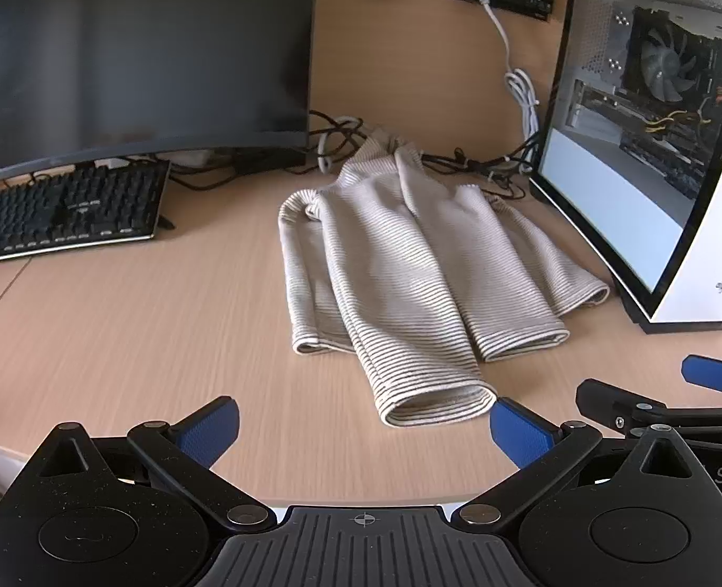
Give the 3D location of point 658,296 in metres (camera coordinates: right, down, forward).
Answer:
(0.308, 0.001, 0.327)

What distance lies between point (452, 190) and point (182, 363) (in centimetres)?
39.7

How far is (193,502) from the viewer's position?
0.062m

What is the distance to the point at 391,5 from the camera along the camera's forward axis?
0.480 m

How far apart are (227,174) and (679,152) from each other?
1.976 feet

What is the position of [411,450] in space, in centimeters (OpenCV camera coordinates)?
(3.3, 10.4, 24.8)

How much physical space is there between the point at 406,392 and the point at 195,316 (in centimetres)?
19.8

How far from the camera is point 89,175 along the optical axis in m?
0.431

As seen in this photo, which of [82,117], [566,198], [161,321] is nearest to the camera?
[161,321]

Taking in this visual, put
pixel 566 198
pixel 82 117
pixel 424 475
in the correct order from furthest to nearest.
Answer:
pixel 566 198
pixel 82 117
pixel 424 475

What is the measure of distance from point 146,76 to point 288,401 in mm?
389

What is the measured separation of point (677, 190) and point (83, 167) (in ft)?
2.459

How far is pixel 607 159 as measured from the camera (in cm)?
43.9

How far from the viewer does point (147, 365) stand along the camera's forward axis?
0.285 meters

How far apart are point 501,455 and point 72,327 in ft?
1.257

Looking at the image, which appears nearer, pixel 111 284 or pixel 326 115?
pixel 111 284

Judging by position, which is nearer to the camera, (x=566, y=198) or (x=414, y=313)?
(x=414, y=313)

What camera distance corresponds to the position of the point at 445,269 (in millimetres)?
375

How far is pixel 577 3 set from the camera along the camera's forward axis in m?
0.392

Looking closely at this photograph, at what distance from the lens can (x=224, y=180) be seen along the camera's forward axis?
1.758 ft

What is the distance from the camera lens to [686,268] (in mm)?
293

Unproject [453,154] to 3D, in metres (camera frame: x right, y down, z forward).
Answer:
(0.159, -0.239, 0.638)

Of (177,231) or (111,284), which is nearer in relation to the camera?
(111,284)
